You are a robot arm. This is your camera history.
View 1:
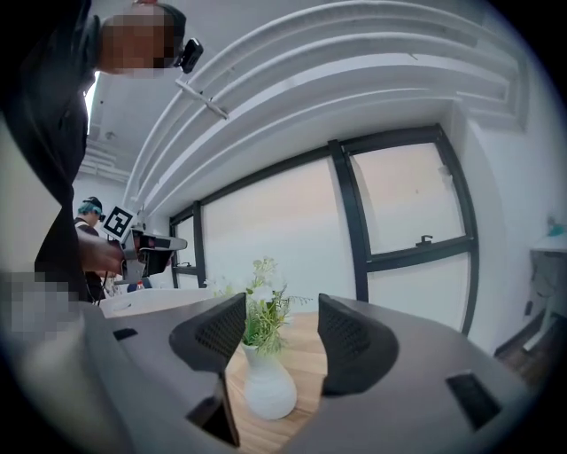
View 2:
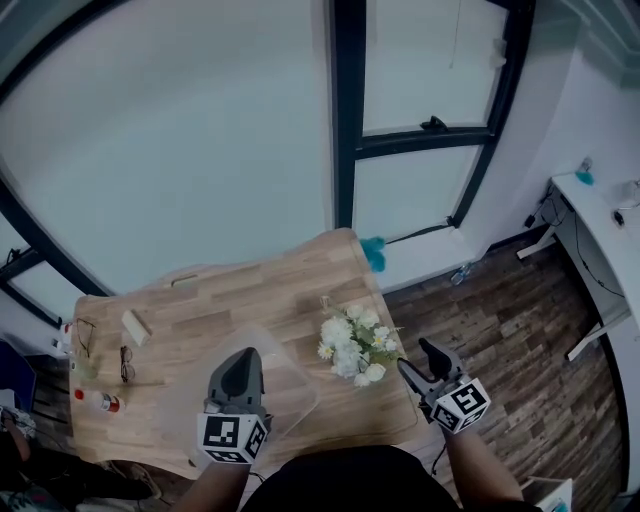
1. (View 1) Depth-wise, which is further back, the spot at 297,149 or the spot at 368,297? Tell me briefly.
The spot at 297,149, by depth.
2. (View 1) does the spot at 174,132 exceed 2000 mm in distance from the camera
No.
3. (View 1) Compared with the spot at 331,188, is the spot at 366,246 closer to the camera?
Yes.
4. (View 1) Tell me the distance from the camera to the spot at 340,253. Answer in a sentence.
The spot at 340,253 sits about 854 mm away.
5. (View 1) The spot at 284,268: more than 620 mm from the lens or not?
Yes.
